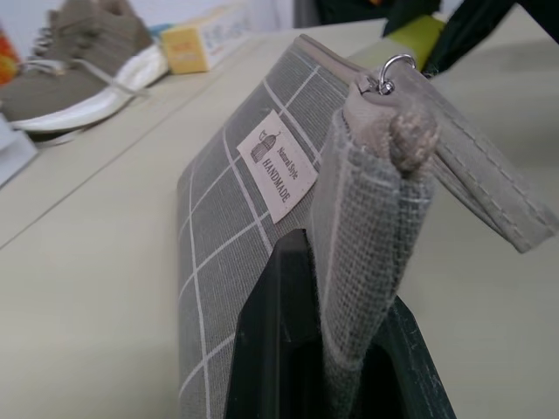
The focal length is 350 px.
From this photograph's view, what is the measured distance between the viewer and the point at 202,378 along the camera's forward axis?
0.110m

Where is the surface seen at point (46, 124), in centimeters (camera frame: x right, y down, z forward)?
(-22.4, -8.5, 32.8)

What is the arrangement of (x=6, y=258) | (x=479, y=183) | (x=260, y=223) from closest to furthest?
(x=479, y=183) < (x=260, y=223) < (x=6, y=258)

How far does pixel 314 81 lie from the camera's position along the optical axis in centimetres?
13.6

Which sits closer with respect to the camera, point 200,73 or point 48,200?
point 48,200

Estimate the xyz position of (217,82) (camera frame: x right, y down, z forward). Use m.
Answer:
(-0.076, -0.161, 0.426)

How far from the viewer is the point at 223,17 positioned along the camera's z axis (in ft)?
1.710

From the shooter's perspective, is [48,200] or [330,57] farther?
[48,200]

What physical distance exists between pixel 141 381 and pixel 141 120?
12.08 inches

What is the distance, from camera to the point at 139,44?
0.434 metres

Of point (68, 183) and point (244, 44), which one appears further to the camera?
point (244, 44)

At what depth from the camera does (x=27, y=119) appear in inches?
12.62

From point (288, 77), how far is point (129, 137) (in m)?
0.235

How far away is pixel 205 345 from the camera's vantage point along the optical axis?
11.6cm

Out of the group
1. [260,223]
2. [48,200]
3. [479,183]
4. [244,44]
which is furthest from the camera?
[244,44]

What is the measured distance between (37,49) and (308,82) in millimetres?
381

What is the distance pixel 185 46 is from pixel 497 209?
482 mm

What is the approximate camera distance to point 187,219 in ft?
0.581

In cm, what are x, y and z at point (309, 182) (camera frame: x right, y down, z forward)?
(1.0, -1.0, 11.2)

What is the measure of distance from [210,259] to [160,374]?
0.045 m

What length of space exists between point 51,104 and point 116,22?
14.1 centimetres

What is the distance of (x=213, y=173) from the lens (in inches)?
6.94

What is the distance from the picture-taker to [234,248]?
0.421 feet
